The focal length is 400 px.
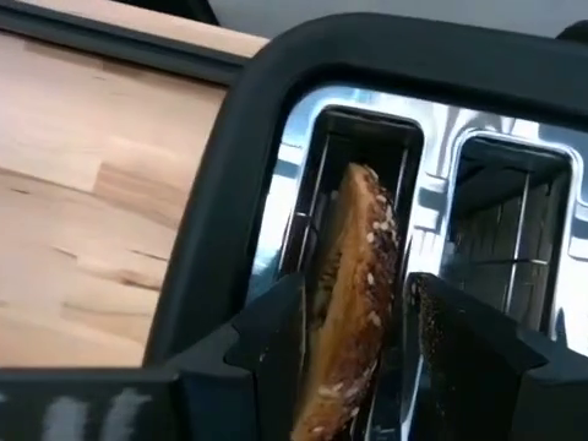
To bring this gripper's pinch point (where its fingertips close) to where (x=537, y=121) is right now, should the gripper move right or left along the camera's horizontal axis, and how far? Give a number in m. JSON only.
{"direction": "right", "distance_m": 0.049}

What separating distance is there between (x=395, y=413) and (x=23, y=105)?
34.6cm

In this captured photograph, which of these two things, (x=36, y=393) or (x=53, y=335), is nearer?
(x=36, y=393)

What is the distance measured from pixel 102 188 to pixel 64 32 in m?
0.125

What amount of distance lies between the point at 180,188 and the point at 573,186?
9.70 inches

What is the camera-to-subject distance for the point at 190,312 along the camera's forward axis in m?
0.105

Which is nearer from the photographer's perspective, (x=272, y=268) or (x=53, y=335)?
(x=272, y=268)

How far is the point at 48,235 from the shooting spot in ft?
0.991

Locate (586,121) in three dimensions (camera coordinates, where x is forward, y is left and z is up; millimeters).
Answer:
(103, -81, 27)

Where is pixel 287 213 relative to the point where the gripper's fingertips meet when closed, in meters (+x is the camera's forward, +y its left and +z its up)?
(0.002, 0.021, 0.021)

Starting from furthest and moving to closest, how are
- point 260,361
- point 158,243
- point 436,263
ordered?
point 158,243 > point 436,263 > point 260,361

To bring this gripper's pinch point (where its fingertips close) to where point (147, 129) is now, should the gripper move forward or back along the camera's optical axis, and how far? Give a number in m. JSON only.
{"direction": "forward", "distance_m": 0.193}

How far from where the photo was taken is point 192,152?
0.294m

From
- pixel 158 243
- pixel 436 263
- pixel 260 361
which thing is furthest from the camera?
pixel 158 243

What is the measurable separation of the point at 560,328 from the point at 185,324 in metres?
0.097

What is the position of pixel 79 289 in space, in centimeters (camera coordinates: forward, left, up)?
(29.3, 15.2, -4.9)

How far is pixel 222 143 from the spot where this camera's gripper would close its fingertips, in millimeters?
57

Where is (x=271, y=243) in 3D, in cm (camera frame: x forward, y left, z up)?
(10.8, 0.6, -0.6)

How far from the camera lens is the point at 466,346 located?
0.072 metres

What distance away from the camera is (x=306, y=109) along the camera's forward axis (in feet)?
0.371

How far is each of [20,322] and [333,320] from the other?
28.5 cm

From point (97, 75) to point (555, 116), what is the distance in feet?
1.026

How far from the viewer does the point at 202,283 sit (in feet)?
0.349

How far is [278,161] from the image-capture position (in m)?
0.111

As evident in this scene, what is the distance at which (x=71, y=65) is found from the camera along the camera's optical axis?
0.316 meters

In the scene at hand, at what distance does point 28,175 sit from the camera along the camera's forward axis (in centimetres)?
31.1

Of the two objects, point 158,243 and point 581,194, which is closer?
point 581,194
